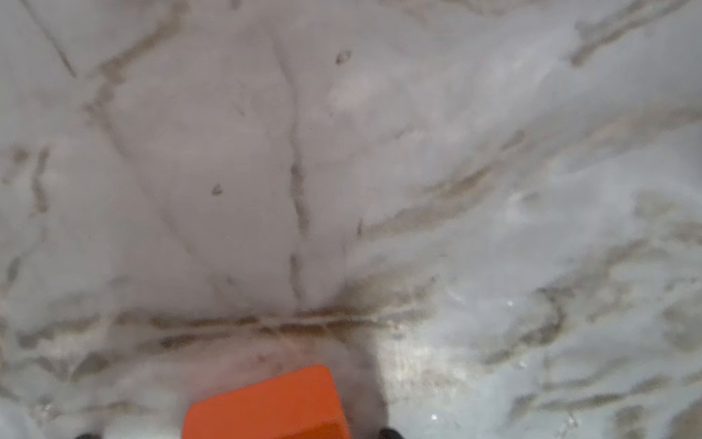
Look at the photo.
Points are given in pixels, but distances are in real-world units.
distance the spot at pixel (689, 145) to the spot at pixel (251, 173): 7.4 centimeters
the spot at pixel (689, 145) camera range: 9.3 centimeters
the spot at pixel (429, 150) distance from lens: 8.3 centimeters
